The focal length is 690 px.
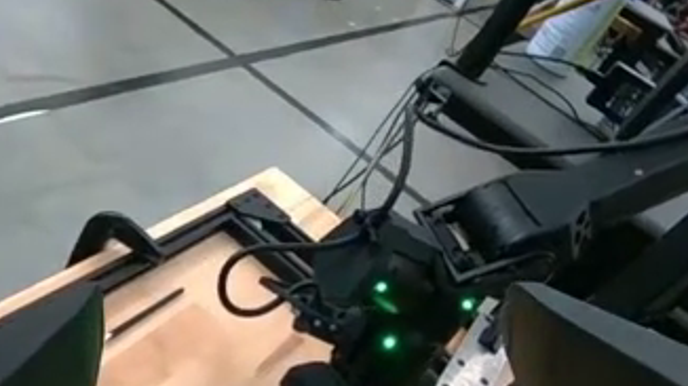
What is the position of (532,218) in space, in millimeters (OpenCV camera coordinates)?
(127, 17, 492)

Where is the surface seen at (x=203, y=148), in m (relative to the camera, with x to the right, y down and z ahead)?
(-0.533, -0.167, 2.529)

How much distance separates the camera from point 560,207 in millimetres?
494

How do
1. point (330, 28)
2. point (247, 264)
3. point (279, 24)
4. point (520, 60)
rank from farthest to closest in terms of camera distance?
point (330, 28) → point (279, 24) → point (520, 60) → point (247, 264)

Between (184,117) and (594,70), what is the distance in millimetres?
1650

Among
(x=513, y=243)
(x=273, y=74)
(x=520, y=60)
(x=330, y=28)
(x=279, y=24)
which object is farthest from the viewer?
(x=330, y=28)

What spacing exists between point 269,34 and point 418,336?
3.391 meters

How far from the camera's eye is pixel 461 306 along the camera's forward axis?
498 millimetres

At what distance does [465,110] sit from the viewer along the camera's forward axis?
3.753ft

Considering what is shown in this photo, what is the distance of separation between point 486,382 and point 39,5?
2.634 metres

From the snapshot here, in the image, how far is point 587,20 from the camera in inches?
54.08

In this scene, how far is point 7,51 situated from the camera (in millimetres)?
2353

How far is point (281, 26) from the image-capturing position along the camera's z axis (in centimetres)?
390.5

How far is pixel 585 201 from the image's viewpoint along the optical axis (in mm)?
497

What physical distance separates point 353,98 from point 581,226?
10.362ft

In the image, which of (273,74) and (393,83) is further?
(393,83)

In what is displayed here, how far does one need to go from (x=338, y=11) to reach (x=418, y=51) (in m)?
0.622

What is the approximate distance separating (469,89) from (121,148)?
146.6cm

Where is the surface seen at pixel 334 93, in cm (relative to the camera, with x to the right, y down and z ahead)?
(-6.2, -50.8, 353.0)

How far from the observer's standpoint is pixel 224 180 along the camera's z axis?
7.997 ft

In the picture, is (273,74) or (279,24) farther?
(279,24)

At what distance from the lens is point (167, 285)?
2.151 feet

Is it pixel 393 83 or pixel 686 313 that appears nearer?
pixel 686 313
